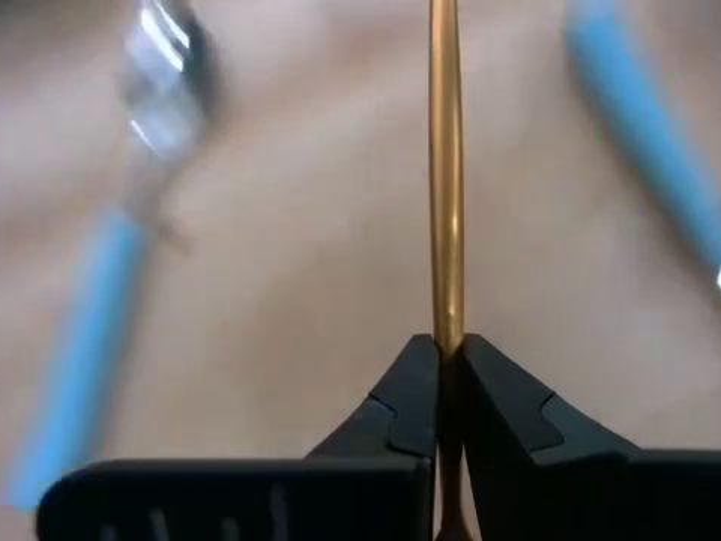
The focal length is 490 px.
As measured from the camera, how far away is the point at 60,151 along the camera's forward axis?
157mm

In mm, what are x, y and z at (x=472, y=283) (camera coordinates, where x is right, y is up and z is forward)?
(31, -4, 133)

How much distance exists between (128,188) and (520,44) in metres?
0.125

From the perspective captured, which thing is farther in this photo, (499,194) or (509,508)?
(499,194)

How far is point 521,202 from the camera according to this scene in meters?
0.135

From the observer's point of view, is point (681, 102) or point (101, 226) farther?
point (101, 226)

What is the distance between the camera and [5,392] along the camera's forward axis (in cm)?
14.7

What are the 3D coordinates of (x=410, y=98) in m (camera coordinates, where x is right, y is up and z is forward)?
(0.015, 0.051, 0.144)

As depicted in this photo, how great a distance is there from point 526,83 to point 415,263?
62 mm

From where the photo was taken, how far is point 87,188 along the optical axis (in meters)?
0.154

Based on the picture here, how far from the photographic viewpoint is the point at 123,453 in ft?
0.459

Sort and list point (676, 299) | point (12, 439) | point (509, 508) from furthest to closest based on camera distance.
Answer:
point (12, 439) > point (676, 299) > point (509, 508)

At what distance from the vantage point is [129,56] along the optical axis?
158 millimetres

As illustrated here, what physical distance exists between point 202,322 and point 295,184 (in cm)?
4.8

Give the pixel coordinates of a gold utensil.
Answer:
[442,166]

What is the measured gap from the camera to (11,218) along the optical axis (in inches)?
6.14

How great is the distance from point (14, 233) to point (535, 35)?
167 millimetres

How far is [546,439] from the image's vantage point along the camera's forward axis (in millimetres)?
60
